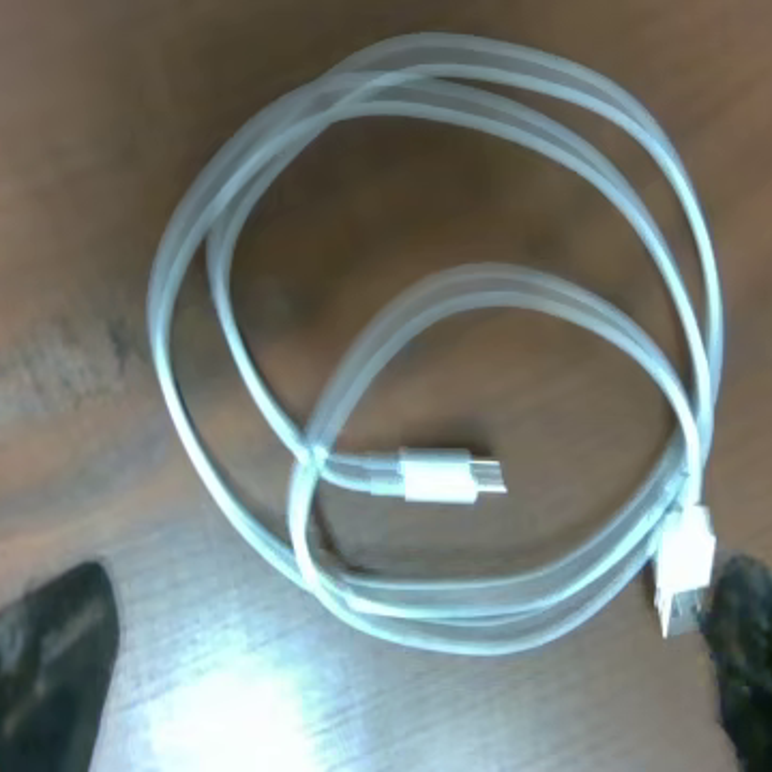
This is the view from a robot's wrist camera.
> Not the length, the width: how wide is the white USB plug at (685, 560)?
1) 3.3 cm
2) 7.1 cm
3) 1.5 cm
3
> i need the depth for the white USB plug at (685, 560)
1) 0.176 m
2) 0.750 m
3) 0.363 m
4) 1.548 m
1
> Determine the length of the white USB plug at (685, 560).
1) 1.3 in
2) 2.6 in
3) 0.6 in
1
